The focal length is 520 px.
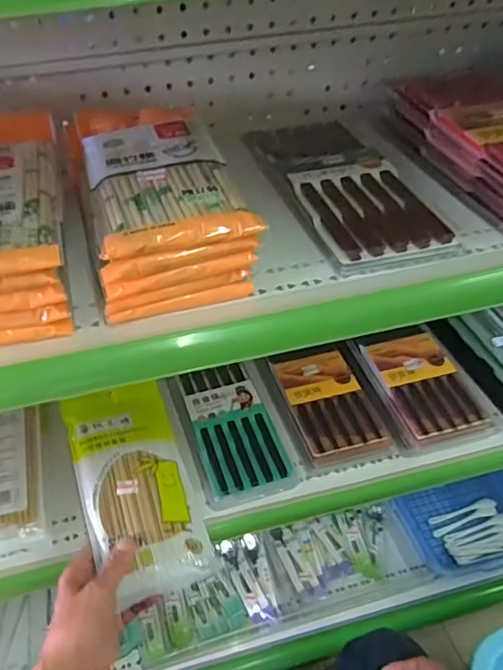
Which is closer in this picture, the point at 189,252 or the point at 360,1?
the point at 189,252

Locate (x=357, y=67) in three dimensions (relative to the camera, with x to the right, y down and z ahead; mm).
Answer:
(128, -327, 682)

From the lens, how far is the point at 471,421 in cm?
68.9

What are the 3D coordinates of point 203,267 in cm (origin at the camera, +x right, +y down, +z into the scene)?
(-3.6, -4.8, 38.2)

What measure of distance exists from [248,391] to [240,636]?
1.533 feet

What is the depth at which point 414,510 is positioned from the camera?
106.6 centimetres

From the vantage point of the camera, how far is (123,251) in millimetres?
347

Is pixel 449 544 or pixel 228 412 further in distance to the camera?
pixel 449 544

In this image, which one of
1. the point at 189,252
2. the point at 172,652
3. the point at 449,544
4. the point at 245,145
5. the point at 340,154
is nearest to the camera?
the point at 189,252

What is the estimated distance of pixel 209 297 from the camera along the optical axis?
1.340 feet

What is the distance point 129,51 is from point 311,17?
0.211m

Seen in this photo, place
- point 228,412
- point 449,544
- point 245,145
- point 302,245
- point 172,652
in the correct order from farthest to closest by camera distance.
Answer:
point 449,544 → point 172,652 → point 228,412 → point 245,145 → point 302,245

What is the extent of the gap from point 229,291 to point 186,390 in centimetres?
34.4

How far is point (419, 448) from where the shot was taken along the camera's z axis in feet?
2.214

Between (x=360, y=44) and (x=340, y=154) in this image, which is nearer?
(x=340, y=154)

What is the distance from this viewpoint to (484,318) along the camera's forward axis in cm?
86.4

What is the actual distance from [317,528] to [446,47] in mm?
802

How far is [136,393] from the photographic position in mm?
662

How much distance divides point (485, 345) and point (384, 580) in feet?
1.515

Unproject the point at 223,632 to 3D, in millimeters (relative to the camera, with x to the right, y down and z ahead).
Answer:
(-48, 524, 873)

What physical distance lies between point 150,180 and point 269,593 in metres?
0.769

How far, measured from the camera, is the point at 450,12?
2.231 ft

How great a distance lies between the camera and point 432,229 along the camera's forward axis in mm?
472
